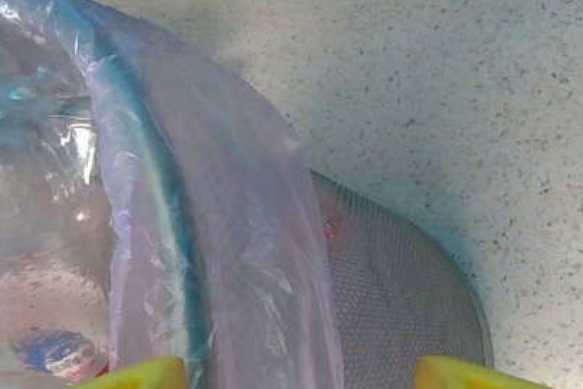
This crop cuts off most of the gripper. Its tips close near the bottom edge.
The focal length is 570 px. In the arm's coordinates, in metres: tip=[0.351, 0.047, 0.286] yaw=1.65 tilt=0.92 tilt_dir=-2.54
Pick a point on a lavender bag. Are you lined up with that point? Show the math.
Lavender bag: pixel (259, 257)
Spot straight below the gripper: (573, 359)
Gap right in the image ~ -0.023 m
Gap up in the image ~ 0.027 m
Image right, in the arm's axes = (cos(yaw), sin(yaw)) = (cos(1.65), sin(1.65)) = (-0.079, 0.997)
Image up, in the arm's axes = (-sin(yaw), cos(yaw)) = (-0.997, -0.079)
Move = gap right * image right + gap up * image up = -0.023 * (-0.079, 0.997) + 0.027 * (-0.997, -0.079) = (-0.025, -0.025) m
Target = tip + move = (0.351, 0.047) + (-0.025, -0.025) = (0.326, 0.022) m
Length of the move = sqrt((-0.025)**2 + (-0.025)**2) = 0.035 m
Lined up (within 0.02 m)? 0.035 >= 0.02, so no
